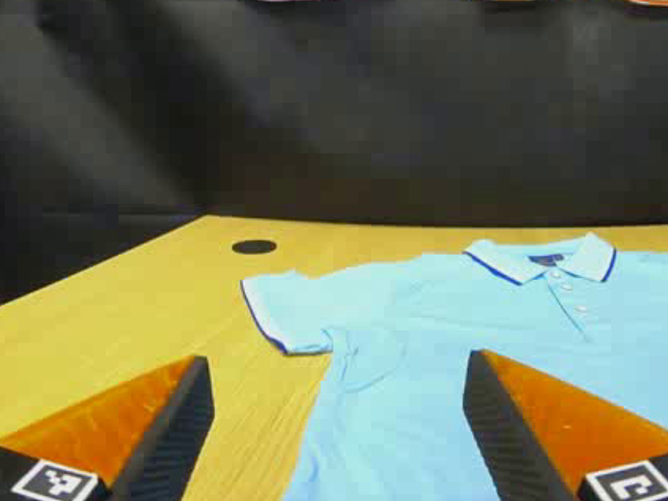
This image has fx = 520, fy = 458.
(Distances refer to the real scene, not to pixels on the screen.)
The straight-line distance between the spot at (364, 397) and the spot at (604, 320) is 19.8cm.
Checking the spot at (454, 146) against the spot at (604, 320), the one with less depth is the spot at (604, 320).
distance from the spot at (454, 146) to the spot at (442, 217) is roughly 11.2cm
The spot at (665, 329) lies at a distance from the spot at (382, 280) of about 25.6cm.
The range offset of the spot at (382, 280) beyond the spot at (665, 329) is 15.8cm.
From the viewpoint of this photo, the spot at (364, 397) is 29.0cm away.
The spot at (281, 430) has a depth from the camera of 26.9cm.
